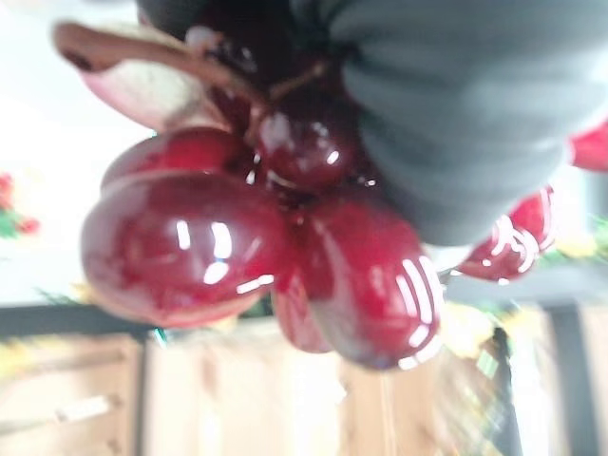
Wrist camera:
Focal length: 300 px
[request] I'd like the distance from the camera to the point at (332, 84).
Options: 125 mm | 60 mm
[reply] 60 mm
[request] How far is the point at (245, 76) from me, looking through this camera?
Options: 24 mm | 63 mm | 39 mm
[reply] 63 mm
[request] What's the depth to the point at (394, 85)?
Options: 82 mm | 47 mm
[reply] 47 mm
[request] I need to know if the point at (332, 283) is closer than 90 mm to the camera.
Options: No | Yes
[reply] Yes
[request] Depth estimate for the point at (358, 119), please.
Options: 31 mm | 116 mm | 16 mm | 60 mm
[reply] 60 mm
